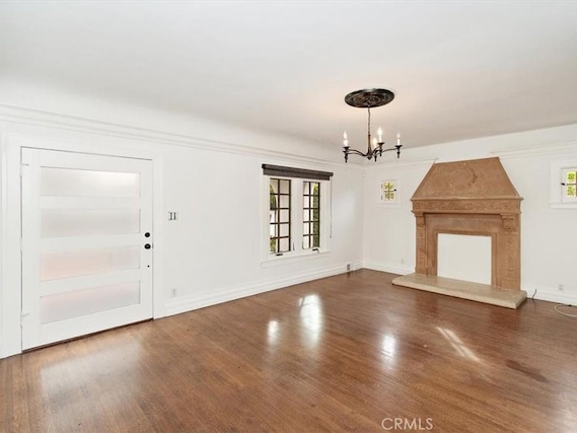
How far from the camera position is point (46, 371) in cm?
280

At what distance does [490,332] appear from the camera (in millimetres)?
3527

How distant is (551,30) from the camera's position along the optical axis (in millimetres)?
2121

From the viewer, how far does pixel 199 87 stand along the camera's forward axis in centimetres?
320

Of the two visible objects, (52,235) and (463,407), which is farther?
(52,235)

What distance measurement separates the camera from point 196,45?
7.74 ft

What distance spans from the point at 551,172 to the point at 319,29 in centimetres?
464

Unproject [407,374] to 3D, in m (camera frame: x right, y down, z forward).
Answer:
(1.03, 1.37, 2.65)

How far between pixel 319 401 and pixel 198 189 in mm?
3202

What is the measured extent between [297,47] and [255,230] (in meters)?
3.29

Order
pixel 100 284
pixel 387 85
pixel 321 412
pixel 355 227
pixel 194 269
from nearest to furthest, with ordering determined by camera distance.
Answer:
pixel 321 412, pixel 387 85, pixel 100 284, pixel 194 269, pixel 355 227

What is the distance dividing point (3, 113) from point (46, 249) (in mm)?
1409

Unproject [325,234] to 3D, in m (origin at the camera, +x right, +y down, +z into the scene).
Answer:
(0.77, 0.38, 6.41)

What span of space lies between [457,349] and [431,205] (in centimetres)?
331

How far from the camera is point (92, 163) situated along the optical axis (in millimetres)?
3624

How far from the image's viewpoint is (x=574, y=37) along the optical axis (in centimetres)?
220

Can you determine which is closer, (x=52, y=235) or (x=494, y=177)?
(x=52, y=235)

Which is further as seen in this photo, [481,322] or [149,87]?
[481,322]

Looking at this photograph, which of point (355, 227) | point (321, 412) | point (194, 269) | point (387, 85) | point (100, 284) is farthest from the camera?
point (355, 227)

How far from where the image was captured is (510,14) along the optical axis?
1955 mm

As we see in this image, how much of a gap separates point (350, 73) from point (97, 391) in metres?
3.42

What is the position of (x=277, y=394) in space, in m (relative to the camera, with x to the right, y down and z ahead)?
(-0.08, 1.39, 2.40)

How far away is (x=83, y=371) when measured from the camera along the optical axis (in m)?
2.78
